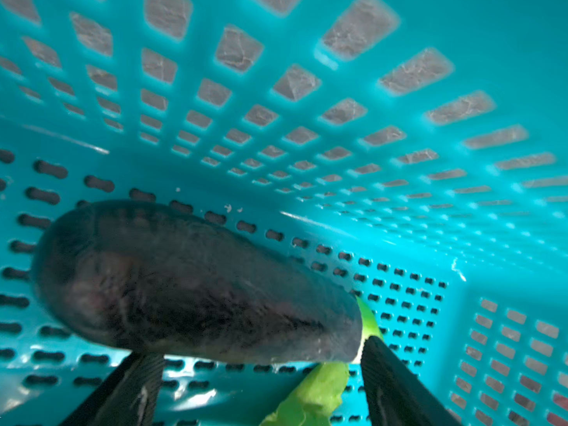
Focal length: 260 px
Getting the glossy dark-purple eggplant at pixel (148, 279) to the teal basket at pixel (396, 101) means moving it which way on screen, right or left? right
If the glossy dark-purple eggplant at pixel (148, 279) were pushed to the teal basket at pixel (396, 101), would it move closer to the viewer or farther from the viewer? closer
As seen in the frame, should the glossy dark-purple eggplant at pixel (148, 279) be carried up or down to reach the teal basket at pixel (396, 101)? up
